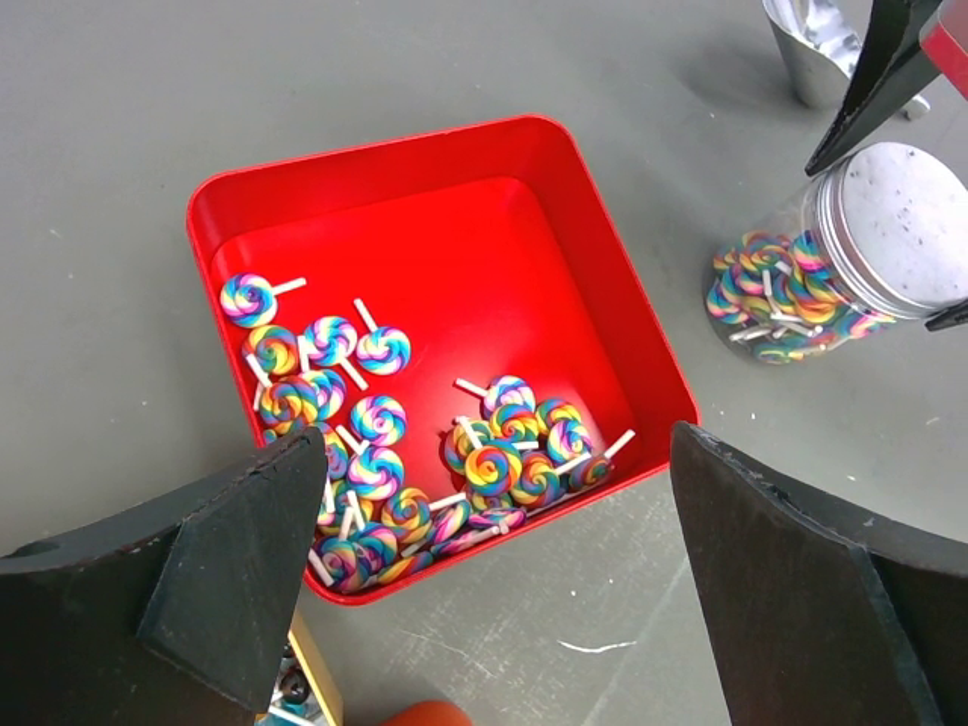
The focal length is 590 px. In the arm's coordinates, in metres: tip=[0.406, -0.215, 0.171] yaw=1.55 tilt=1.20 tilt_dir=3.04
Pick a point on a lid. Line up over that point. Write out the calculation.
Lid: at (896, 204)
Going straight down, the gripper lands at: (436, 495)
Gap right in the picture ~ 0.196 m
Gap up in the picture ~ 0.126 m
Picture right, in the arm's axes = (cos(yaw), sin(yaw)) = (cos(1.55), sin(1.55)) = (0.021, 1.000)
Picture up, in the arm's axes = (-sin(yaw), cos(yaw)) = (-1.000, 0.021)
Move = gap right * picture right + gap up * picture up = 0.196 * (0.021, 1.000) + 0.126 * (-1.000, 0.021) = (-0.122, 0.199) m
New position = tip + move = (0.406, -0.215) + (-0.122, 0.199) = (0.284, -0.016) m
Length of the move = sqrt((-0.122)**2 + 0.199**2) = 0.233 m
Lined up before moving (within 0.02 m)? 0.233 >= 0.02, so no
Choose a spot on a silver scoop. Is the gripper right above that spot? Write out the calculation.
Silver scoop: at (819, 44)
Going straight down, the gripper lands at: (436, 495)
Gap right in the picture ~ 0.239 m
Gap up in the picture ~ 0.294 m
Picture right, in the arm's axes = (cos(yaw), sin(yaw)) = (cos(1.55), sin(1.55)) = (0.021, 1.000)
Picture up, in the arm's axes = (-sin(yaw), cos(yaw)) = (-1.000, 0.021)
Move = gap right * picture right + gap up * picture up = 0.239 * (0.021, 1.000) + 0.294 * (-1.000, 0.021) = (-0.289, 0.245) m
New position = tip + move = (0.406, -0.215) + (-0.289, 0.245) = (0.117, 0.030) m
Length of the move = sqrt((-0.289)**2 + 0.245**2) = 0.379 m
Lined up (within 0.02 m)? 0.379 >= 0.02, so no
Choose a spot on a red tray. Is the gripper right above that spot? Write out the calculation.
Red tray: at (472, 235)
Going straight down, the gripper lands at: (436, 495)
Gap right in the picture ~ 0.015 m
Gap up in the picture ~ 0.141 m
Picture right, in the arm's axes = (cos(yaw), sin(yaw)) = (cos(1.55), sin(1.55)) = (0.021, 1.000)
Picture up, in the arm's axes = (-sin(yaw), cos(yaw)) = (-1.000, 0.021)
Move = gap right * picture right + gap up * picture up = 0.015 * (0.021, 1.000) + 0.141 * (-1.000, 0.021) = (-0.141, 0.018) m
New position = tip + move = (0.406, -0.215) + (-0.141, 0.018) = (0.265, -0.197) m
Length of the move = sqrt((-0.141)**2 + 0.018**2) = 0.142 m
Lined up (within 0.02 m)? 0.142 >= 0.02, so no
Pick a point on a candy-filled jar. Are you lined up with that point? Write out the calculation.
Candy-filled jar: at (862, 256)
Going straight down, the gripper lands at: (436, 495)
Gap right in the picture ~ 0.176 m
Gap up in the picture ~ 0.099 m
Picture right, in the arm's axes = (cos(yaw), sin(yaw)) = (cos(1.55), sin(1.55)) = (0.021, 1.000)
Picture up, in the arm's axes = (-sin(yaw), cos(yaw)) = (-1.000, 0.021)
Move = gap right * picture right + gap up * picture up = 0.176 * (0.021, 1.000) + 0.099 * (-1.000, 0.021) = (-0.095, 0.178) m
New position = tip + move = (0.406, -0.215) + (-0.095, 0.178) = (0.311, -0.037) m
Length of the move = sqrt((-0.095)**2 + 0.178**2) = 0.202 m
Lined up (within 0.02 m)? 0.202 >= 0.02, so no
